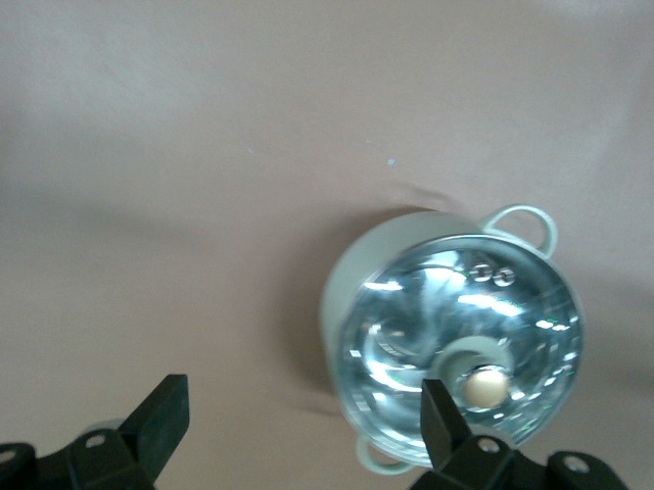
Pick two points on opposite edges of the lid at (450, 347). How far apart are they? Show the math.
Real size ~ 23.7 cm
Endpoints: (336, 376), (580, 315)
Size in the image = sqrt((580 - 336)**2 + (376 - 315)**2) = 252 px
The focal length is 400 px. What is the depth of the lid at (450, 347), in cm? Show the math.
Distance from the camera = focal length * real size / size in the image = 400 * 23.7 / 252 = 37.6 cm
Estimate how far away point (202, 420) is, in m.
0.519
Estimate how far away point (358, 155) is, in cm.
45.6
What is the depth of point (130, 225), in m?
0.452
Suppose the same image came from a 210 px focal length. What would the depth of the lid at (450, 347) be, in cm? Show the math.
Distance from the camera = focal length * real size / size in the image = 210 * 23.7 / 252 = 19.8 cm
